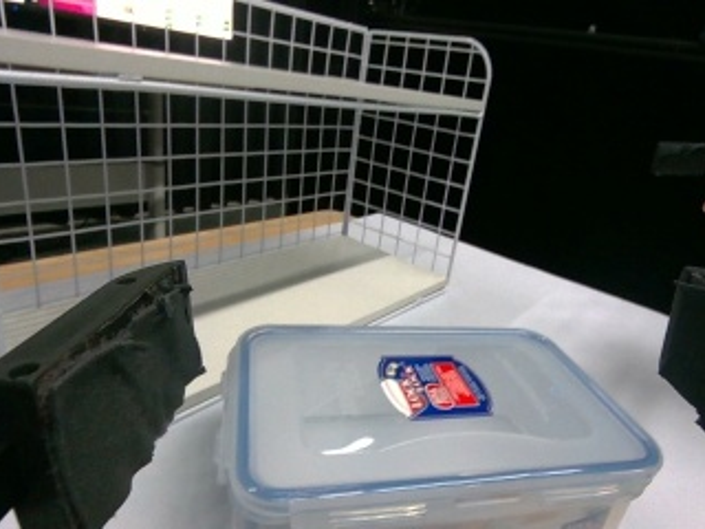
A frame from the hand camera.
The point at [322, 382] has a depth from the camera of 0.235 m.
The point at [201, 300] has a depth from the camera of 0.401 m.
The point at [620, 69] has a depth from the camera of 1.028 m.
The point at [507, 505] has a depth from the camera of 0.194 m.
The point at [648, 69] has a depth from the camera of 0.988 m.
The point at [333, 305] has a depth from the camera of 0.427 m.
